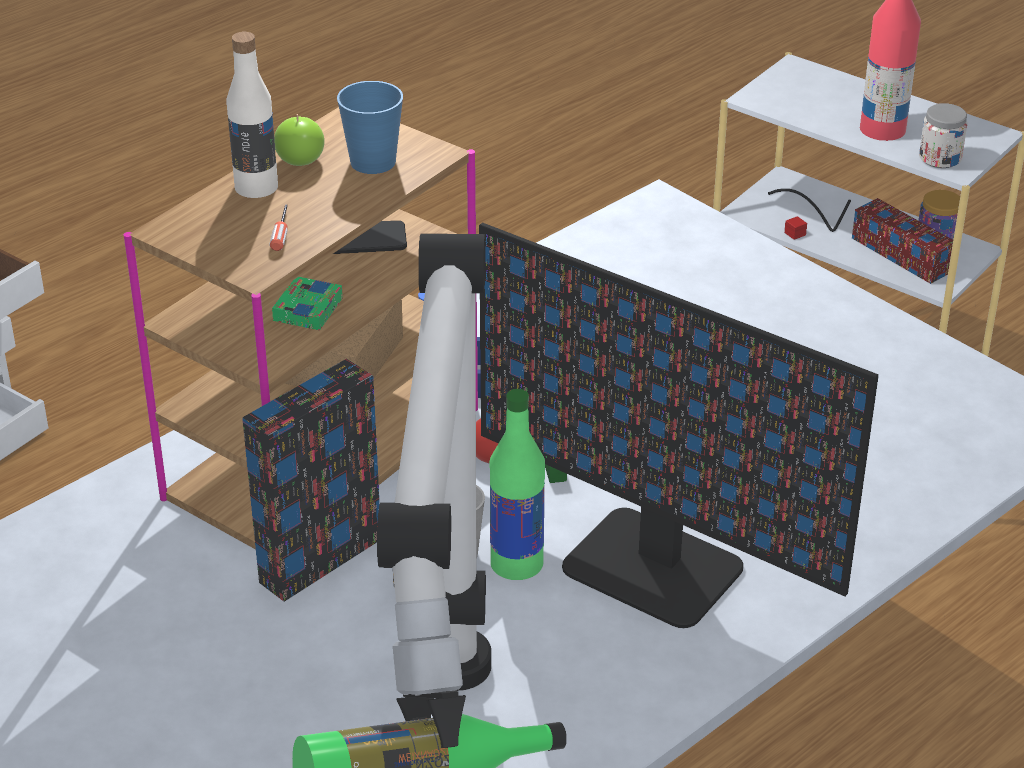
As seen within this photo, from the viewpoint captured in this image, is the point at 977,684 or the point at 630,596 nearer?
the point at 630,596

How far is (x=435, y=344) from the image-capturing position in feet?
7.620

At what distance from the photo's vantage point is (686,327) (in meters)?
2.599

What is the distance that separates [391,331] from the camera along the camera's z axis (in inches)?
117.66

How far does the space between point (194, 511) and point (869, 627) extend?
1.551 meters

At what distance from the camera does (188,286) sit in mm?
4871

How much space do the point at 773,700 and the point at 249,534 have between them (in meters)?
1.292

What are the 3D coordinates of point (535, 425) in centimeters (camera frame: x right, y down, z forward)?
(3.3, 5.9, 286.6)

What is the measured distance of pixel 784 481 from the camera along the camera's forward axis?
2638 mm

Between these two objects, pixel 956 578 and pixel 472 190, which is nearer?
pixel 472 190

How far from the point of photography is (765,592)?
2.845 m

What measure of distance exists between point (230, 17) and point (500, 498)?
138.37 inches

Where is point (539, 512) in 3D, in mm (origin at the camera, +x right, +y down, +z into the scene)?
(38, 178, 2808)

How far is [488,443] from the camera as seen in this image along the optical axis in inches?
119.01

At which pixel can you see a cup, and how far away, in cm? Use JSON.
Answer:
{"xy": [371, 124], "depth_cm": 277.9}

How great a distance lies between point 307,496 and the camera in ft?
9.059

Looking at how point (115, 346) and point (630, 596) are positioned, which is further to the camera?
point (115, 346)

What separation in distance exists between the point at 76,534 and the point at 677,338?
94.5cm
